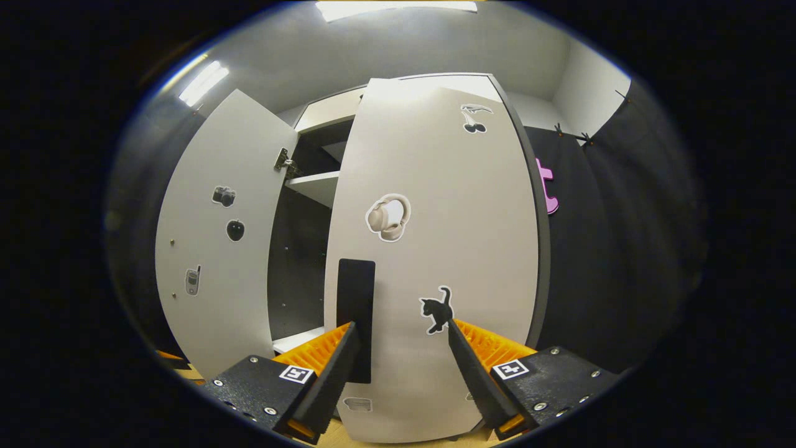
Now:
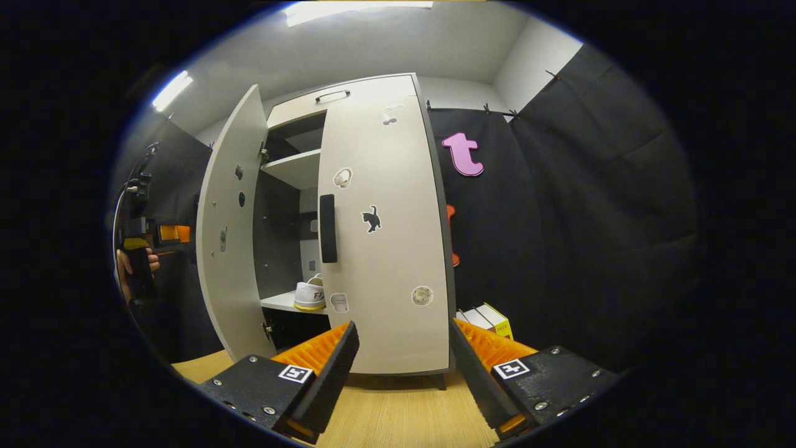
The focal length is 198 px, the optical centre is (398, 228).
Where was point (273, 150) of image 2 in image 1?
[305, 160]
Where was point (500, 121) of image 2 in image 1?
[574, 146]
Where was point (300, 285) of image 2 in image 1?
hidden
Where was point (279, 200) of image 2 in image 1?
[307, 227]
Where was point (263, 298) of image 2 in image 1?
[276, 339]
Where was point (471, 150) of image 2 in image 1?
[546, 181]
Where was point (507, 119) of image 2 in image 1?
[580, 144]
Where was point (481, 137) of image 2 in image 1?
[556, 164]
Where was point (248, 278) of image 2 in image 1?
[254, 318]
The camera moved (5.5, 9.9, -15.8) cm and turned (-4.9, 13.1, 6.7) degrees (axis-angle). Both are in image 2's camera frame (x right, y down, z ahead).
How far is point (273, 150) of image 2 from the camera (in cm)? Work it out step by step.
Same point in image 1: (305, 160)
Lens distortion: too large to triangulate
Depth ≈ 53.0 cm
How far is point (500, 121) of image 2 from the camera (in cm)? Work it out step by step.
Same point in image 1: (574, 146)
Lens distortion: too large to triangulate
Depth ≈ 87.5 cm
